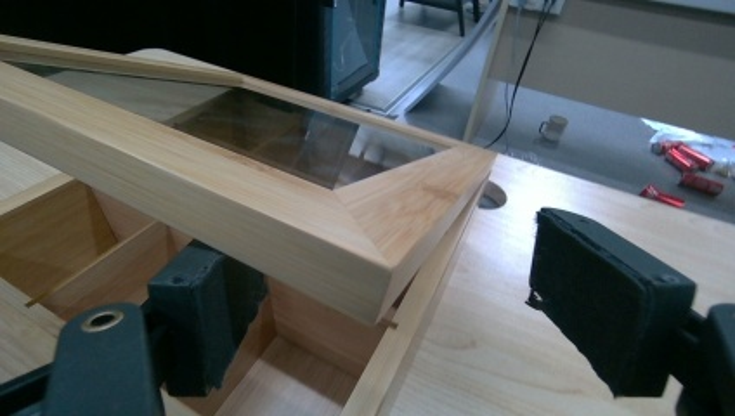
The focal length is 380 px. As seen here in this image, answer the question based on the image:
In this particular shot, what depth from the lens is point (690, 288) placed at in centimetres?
6.2

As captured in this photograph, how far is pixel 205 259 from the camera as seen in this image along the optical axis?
70 millimetres

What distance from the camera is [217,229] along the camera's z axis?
74 millimetres

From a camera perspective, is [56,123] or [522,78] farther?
[522,78]

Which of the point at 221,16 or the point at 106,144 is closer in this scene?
the point at 106,144

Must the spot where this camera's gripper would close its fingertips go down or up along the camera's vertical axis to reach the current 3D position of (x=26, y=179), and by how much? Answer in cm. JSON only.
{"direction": "up", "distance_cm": 3.5}

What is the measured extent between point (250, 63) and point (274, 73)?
90mm

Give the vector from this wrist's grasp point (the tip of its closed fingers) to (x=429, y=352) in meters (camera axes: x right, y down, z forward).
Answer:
(0.031, 0.082, 0.124)

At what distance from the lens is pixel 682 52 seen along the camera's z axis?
118.1cm

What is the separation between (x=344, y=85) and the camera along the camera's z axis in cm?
186.3

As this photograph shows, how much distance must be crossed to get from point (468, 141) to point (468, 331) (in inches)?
59.58

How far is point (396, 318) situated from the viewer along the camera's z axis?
156mm

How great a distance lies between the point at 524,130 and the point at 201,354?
2.021 m

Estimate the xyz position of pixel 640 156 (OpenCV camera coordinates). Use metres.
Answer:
(1.290, -0.246, 1.753)

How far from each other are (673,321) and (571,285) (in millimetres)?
20

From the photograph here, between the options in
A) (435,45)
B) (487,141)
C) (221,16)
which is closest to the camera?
(221,16)

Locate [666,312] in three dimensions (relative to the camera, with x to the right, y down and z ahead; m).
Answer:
(0.051, 0.018, 0.064)

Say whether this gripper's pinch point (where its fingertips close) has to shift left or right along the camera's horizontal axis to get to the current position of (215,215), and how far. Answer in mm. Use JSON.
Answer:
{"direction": "left", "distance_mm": 38}

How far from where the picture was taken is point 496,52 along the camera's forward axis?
4.668 feet

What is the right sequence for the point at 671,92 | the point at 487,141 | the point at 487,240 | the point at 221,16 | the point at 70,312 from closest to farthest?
the point at 70,312, the point at 487,240, the point at 221,16, the point at 671,92, the point at 487,141

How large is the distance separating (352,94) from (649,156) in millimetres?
1480

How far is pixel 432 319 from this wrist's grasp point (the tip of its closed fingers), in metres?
0.160

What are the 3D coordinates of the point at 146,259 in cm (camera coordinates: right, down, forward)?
(-11.9, 2.7, 20.3)

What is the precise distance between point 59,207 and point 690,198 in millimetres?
2009

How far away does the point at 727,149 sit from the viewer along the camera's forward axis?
1800 millimetres

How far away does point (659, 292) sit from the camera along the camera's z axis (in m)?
0.063

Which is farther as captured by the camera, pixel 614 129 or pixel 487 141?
pixel 614 129
